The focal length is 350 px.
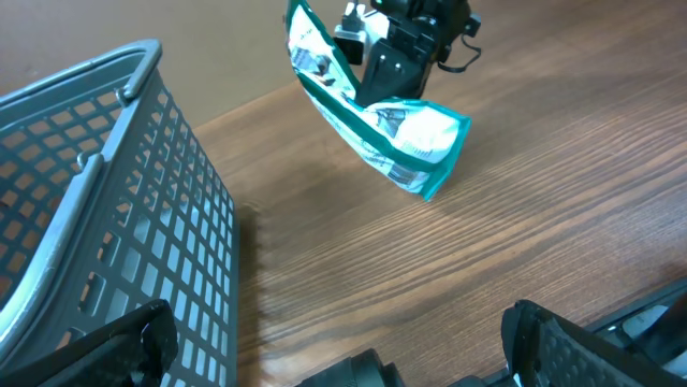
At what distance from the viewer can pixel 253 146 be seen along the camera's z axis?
2.312 ft

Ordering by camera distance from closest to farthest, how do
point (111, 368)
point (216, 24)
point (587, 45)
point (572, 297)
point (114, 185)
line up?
point (111, 368) < point (114, 185) < point (572, 297) < point (587, 45) < point (216, 24)

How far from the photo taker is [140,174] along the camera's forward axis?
12.47 inches

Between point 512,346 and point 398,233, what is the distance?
1.205 ft

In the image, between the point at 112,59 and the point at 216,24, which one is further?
the point at 216,24

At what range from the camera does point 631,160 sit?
429 millimetres

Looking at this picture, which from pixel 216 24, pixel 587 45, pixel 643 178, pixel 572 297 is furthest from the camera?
pixel 216 24

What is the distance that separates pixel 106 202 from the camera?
0.242 metres

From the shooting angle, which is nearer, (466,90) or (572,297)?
(572,297)

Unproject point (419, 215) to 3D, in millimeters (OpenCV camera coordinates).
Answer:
(99, 28, 471)

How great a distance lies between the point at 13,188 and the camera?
458 millimetres

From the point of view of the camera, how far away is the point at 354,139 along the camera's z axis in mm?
400

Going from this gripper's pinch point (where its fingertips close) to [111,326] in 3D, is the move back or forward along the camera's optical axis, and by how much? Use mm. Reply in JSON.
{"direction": "back", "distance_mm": 21}

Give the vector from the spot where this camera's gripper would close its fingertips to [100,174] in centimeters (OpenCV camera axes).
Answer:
(-17.0, -4.8, 14.5)

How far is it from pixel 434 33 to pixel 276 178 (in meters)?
0.357

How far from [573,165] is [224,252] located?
0.466 meters

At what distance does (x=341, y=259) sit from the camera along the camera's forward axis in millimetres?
462

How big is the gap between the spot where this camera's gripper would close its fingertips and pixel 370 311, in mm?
325

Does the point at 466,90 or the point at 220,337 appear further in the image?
the point at 466,90

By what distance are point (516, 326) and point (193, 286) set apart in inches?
12.74

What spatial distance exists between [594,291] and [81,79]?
0.640 meters

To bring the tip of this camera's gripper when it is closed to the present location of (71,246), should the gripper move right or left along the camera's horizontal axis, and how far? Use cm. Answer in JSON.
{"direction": "left", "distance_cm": 15.8}

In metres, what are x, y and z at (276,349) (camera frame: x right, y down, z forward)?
(-0.081, 0.181, 0.406)

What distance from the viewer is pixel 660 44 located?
54.9 centimetres

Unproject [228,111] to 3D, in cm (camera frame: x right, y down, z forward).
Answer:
(-28.6, -20.2, 84.4)

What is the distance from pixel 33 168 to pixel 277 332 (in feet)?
1.362

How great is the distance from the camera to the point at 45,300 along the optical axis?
0.586 feet
